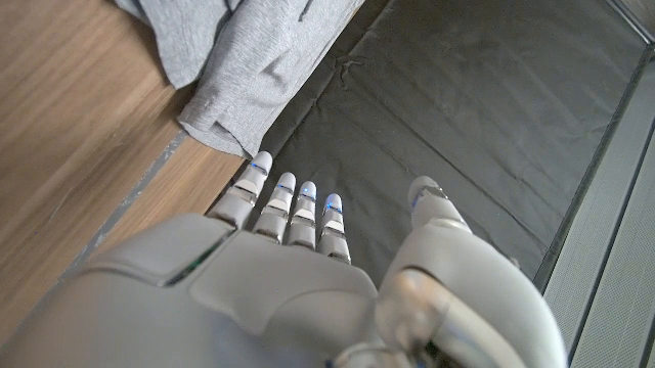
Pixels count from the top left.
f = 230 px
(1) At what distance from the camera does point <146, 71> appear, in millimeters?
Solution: about 166 mm
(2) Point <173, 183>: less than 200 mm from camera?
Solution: no
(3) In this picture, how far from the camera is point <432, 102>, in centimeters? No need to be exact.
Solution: about 60 cm
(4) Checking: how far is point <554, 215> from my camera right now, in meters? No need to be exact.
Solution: about 0.62 m
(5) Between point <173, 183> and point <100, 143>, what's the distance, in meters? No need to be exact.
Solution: about 0.14 m
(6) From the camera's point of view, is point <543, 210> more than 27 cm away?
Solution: yes
